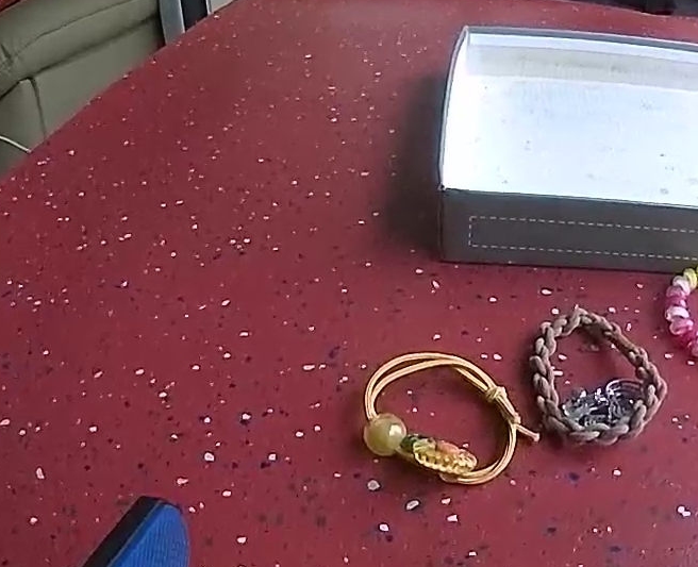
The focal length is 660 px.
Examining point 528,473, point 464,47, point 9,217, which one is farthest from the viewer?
point 464,47

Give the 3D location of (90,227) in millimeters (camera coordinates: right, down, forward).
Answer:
(-143, -31, 341)

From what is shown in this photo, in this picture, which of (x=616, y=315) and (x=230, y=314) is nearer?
(x=616, y=315)

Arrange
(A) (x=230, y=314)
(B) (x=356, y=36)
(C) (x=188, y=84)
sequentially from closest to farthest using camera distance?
(A) (x=230, y=314) → (C) (x=188, y=84) → (B) (x=356, y=36)

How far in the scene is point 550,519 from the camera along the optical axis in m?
0.18

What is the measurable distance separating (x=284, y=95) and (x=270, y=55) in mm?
85

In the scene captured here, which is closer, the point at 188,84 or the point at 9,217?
the point at 9,217

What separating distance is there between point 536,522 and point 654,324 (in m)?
0.10

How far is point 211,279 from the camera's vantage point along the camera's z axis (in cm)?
29.2

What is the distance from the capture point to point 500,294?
0.26 metres

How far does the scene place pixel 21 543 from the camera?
0.20 meters

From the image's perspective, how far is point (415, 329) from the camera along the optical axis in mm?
253

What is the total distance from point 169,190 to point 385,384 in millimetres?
189

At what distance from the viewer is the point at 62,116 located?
108.6cm

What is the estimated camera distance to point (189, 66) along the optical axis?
508mm

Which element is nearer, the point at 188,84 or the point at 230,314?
the point at 230,314

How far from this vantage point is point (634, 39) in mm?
392

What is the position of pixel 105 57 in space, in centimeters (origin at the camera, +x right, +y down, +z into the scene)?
(-47.9, -43.0, 115.5)

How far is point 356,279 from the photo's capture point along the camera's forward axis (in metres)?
0.28

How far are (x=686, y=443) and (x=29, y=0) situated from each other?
1.23 metres

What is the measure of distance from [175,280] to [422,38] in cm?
31.3

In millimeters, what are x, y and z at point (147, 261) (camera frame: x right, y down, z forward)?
(-98, -11, 308)

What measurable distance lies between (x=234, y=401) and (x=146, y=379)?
41mm
